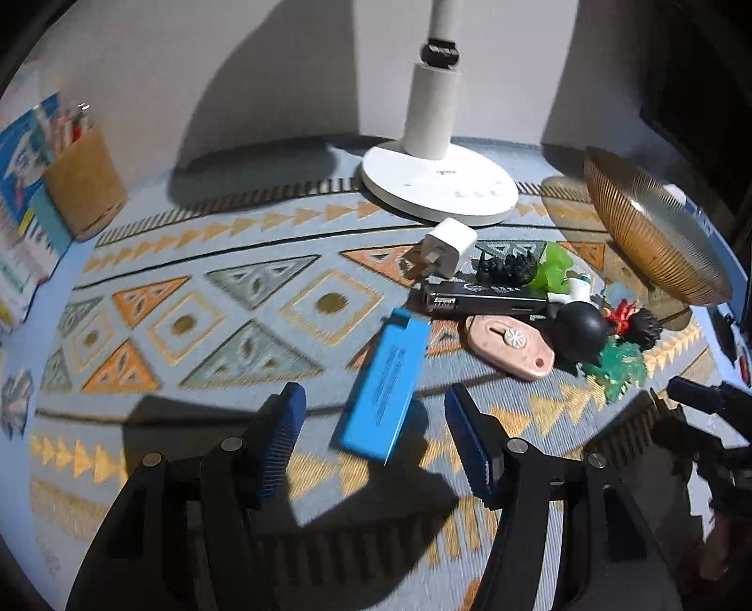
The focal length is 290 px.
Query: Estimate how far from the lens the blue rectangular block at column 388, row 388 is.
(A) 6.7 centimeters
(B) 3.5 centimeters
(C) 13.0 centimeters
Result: C
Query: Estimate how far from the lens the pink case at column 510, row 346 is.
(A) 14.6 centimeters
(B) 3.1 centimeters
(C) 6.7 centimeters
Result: A
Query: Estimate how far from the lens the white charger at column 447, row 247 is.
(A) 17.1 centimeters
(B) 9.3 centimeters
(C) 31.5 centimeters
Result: A
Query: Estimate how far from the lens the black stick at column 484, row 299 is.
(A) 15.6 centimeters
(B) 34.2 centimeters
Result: A
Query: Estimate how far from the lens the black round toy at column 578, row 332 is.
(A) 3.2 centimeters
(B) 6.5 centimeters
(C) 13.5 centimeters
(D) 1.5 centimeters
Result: C
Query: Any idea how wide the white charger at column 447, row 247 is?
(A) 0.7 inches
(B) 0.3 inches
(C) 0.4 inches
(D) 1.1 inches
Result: D
